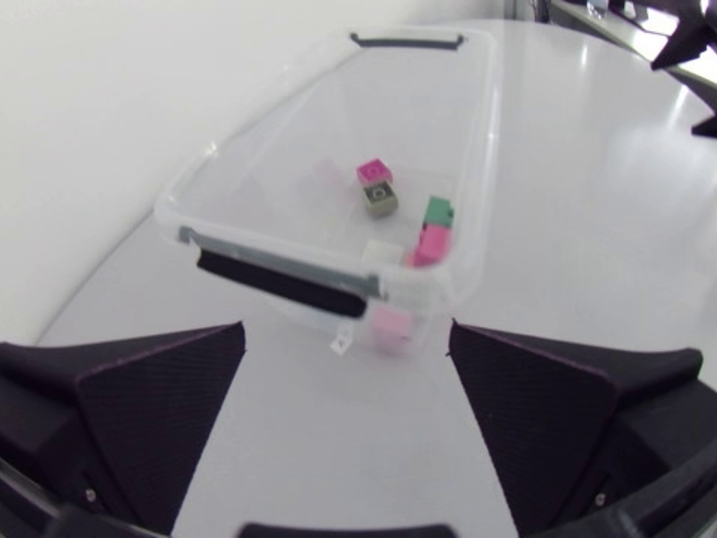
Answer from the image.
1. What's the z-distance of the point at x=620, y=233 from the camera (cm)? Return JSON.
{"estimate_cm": 31.0}
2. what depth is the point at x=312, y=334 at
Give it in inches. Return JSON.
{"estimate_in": 12.3}
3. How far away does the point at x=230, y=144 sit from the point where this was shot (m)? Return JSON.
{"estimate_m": 0.228}
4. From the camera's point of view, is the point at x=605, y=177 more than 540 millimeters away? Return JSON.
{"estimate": false}
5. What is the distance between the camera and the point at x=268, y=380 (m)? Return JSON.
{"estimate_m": 0.294}
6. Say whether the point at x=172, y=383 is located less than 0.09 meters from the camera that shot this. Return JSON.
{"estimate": true}
